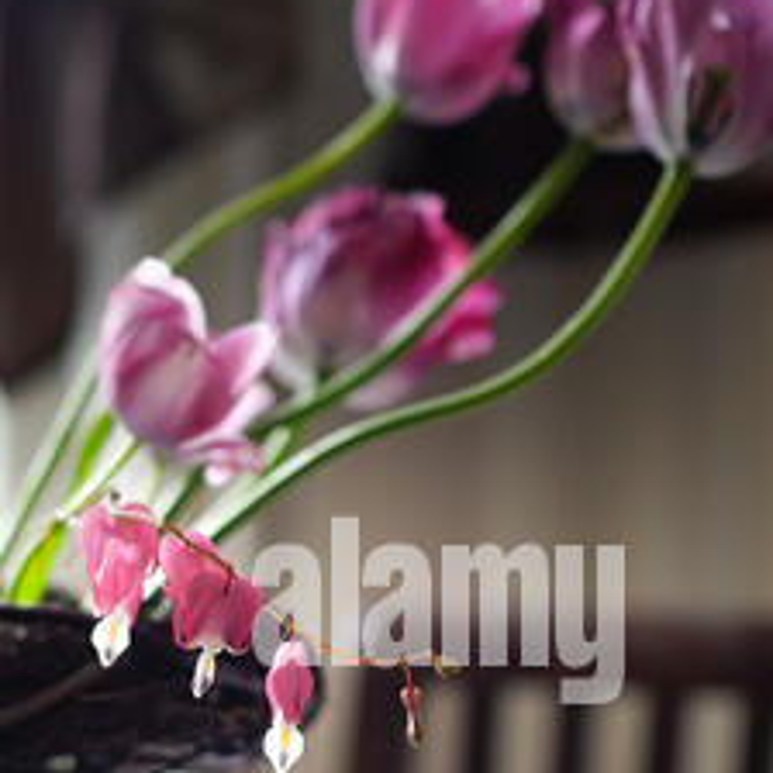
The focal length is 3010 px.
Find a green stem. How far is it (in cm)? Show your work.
Location: (488, 384)
Edges: (212, 536), (688, 184)
Apparent size = √((688 - 212)² + (536 - 184)²) = 592 px
Actual size ≈ 16.0 cm
Distance = focal length · actual size / apparent size = 3010 · 16.0 / 592 = 81.4 cm
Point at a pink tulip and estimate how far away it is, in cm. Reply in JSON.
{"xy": [712, 43], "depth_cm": 80.1}
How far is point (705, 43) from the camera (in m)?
0.80
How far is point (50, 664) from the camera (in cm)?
76.4
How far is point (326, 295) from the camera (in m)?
0.87
